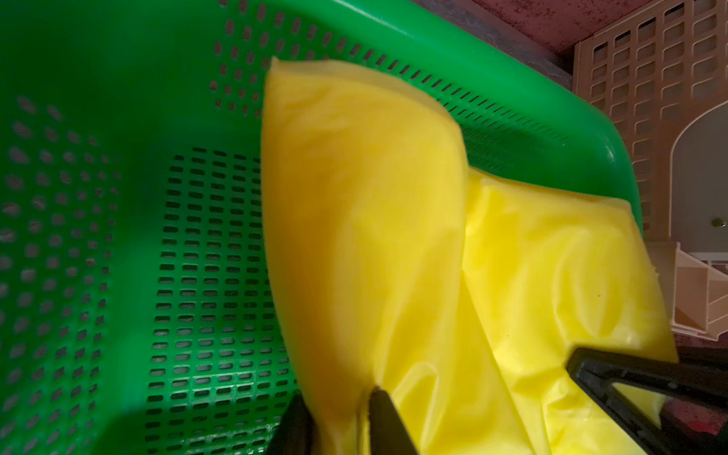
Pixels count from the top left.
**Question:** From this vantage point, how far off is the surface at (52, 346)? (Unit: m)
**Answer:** 0.101

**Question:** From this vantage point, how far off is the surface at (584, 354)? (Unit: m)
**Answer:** 0.167

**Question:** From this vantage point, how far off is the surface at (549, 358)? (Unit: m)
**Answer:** 0.172

